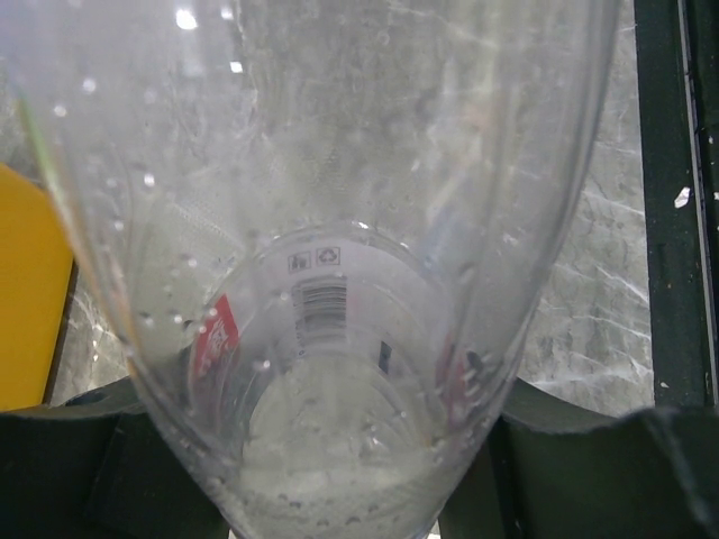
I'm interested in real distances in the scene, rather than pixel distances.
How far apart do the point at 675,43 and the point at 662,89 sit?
0.037 meters

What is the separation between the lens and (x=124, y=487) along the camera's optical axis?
65 mm

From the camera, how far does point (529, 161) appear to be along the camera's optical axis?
0.290m

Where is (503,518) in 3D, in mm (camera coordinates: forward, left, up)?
(67, -22, -38)

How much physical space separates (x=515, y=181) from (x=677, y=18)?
16.4 centimetres

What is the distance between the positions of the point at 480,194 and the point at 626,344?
0.398ft

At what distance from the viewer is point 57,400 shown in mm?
315

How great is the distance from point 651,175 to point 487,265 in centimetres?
12.0

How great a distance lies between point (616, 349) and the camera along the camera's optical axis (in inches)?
9.58

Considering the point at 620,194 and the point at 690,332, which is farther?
the point at 620,194

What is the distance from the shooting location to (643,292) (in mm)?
249

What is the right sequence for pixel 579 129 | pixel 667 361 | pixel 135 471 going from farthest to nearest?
pixel 579 129
pixel 667 361
pixel 135 471

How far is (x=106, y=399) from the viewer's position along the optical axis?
0.245 feet

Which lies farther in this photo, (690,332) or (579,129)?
(579,129)

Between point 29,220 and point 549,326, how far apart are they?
350mm

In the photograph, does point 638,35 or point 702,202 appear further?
point 638,35

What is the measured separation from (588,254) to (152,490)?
260 millimetres

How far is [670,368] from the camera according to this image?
238 mm

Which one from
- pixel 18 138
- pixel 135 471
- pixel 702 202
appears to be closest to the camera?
pixel 135 471

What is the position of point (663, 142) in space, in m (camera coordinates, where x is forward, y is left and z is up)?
(0.277, -0.195, 0.083)

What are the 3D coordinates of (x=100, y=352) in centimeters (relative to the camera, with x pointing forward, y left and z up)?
(32.0, 18.9, -5.9)

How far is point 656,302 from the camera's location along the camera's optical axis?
0.820 ft

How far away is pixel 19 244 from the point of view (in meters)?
0.293
